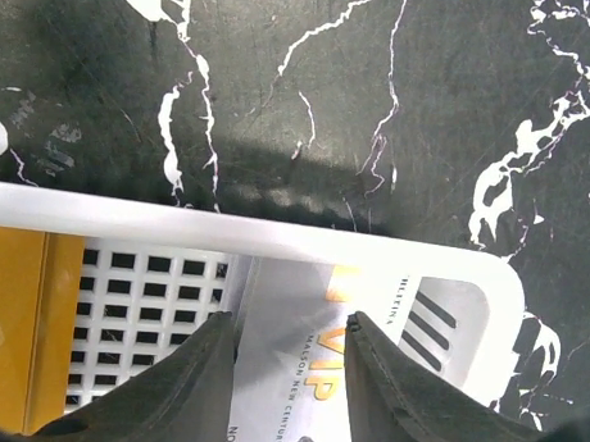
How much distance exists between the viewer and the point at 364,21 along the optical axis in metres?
0.15

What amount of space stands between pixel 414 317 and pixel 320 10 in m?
0.10

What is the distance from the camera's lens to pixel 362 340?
0.393ft

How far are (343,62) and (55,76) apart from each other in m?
0.07

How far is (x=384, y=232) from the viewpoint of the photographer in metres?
0.17

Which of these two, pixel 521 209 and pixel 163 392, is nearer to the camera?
pixel 163 392

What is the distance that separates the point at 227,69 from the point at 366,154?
0.155ft

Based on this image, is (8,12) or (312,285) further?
(312,285)

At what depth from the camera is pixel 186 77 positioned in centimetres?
14.2

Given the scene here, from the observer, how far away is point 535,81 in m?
0.17

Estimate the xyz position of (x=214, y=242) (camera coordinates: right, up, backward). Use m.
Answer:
(-0.018, -0.005, -0.128)

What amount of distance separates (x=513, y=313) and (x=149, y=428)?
0.12 metres

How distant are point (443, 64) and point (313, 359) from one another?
0.315 feet

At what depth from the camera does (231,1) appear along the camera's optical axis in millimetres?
140

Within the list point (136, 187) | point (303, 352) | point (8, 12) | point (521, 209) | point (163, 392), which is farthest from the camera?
point (521, 209)

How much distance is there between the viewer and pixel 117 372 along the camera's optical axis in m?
0.16

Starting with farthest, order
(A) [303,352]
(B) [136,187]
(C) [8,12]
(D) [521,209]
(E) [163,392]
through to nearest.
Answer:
(D) [521,209], (A) [303,352], (B) [136,187], (C) [8,12], (E) [163,392]

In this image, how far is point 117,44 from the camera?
135mm

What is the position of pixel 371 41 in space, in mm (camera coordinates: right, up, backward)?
(21, 49, -155)

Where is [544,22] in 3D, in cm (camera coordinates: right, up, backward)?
(7.5, 6.0, -17.0)

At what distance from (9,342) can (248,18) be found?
0.10 m

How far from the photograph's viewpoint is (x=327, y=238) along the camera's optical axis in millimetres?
137

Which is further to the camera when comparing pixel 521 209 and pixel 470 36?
pixel 521 209
